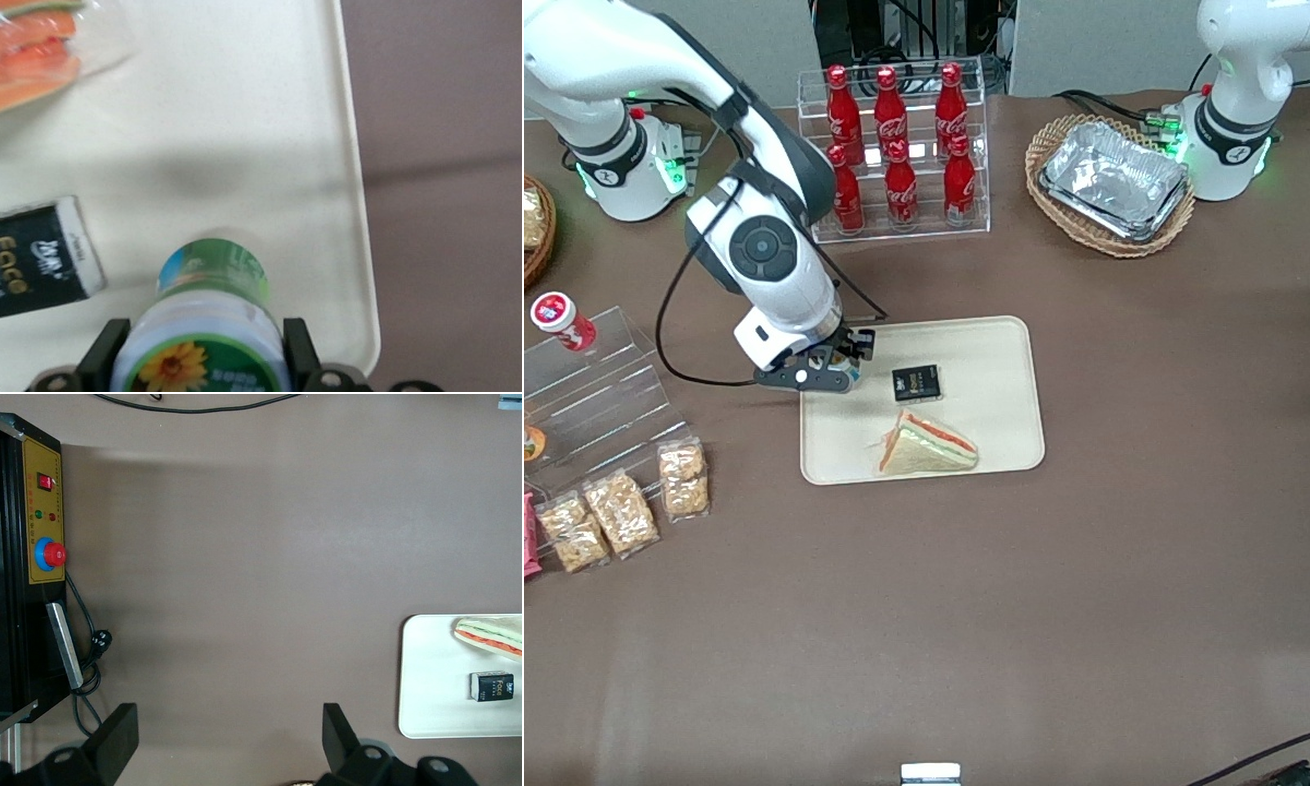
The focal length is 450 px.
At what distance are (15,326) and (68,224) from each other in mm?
89

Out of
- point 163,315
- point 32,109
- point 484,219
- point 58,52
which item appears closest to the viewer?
point 163,315

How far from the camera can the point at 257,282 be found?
0.193m

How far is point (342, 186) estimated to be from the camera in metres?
0.241

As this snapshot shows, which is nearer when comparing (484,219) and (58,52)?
(58,52)

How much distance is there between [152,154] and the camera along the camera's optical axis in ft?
0.775

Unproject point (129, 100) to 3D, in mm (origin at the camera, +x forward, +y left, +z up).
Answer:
(229, 69, 50)

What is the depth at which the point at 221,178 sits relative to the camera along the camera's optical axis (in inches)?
9.46

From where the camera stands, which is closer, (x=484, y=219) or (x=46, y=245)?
(x=46, y=245)

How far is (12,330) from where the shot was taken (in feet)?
0.864

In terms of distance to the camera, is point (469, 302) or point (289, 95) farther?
point (469, 302)

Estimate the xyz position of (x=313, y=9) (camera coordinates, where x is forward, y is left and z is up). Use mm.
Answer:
(217, -26, 92)

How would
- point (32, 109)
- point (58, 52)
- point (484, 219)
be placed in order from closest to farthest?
point (58, 52), point (32, 109), point (484, 219)

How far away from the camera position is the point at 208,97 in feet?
0.750

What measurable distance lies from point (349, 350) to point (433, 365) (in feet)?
0.176

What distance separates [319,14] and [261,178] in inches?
3.49

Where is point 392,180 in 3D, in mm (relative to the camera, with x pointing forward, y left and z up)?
(243, -70, 9)

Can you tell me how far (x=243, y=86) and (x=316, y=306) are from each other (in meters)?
0.131

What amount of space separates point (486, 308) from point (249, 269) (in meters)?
0.156

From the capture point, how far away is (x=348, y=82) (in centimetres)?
22.6

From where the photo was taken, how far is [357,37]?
0.734ft

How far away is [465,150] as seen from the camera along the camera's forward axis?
0.783 ft

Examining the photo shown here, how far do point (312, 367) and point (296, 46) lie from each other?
0.159 metres
